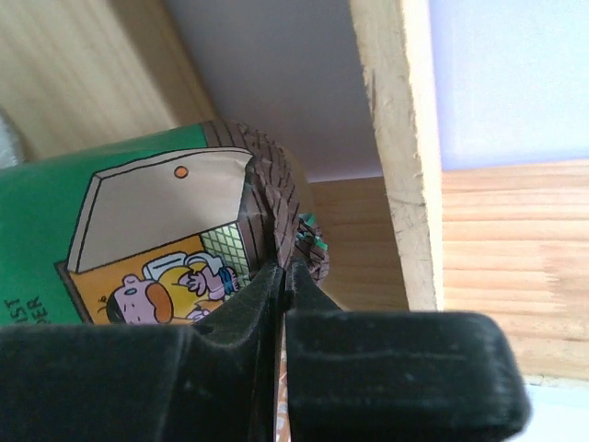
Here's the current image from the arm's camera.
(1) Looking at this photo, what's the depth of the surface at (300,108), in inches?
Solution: 14.2 in
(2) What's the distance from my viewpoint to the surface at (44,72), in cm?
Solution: 21.6 cm
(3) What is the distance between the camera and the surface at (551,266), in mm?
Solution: 250 mm
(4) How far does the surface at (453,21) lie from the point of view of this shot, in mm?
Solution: 278 mm
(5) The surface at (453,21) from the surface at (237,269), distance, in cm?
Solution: 26.5 cm
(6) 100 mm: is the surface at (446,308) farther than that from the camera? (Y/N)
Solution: Y
